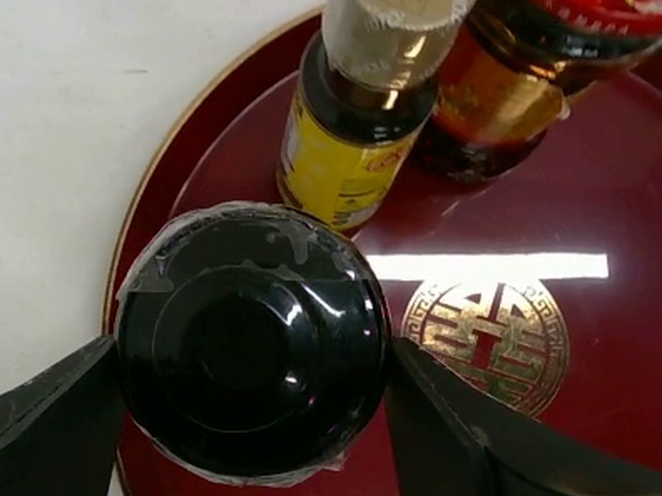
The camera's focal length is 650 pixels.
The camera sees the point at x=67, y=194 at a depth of 265 millimetres.
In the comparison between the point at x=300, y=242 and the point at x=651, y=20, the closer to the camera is the point at x=300, y=242.
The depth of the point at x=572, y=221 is 287 millimetres.
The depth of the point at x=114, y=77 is 277 millimetres.
